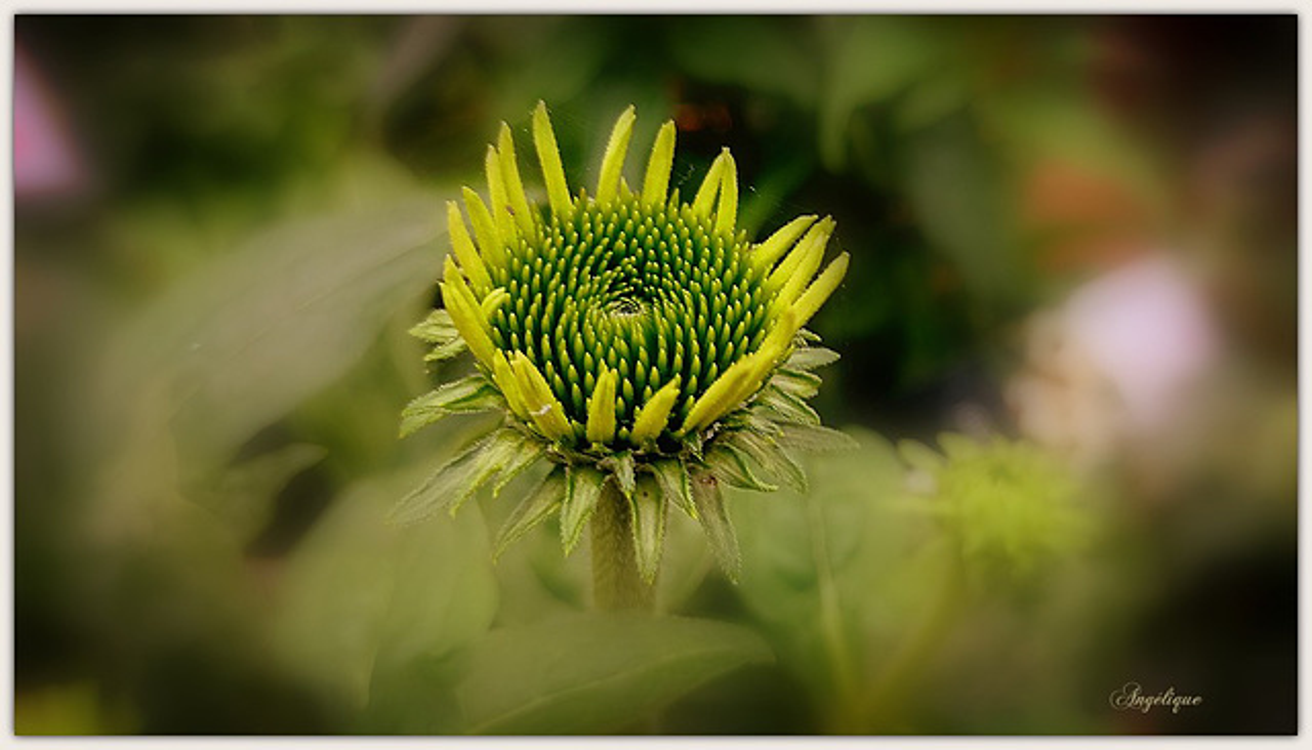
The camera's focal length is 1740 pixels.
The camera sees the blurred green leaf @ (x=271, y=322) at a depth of 8 inches.
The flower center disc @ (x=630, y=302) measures 1 inch across.
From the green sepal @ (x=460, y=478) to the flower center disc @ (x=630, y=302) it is 1 inch.
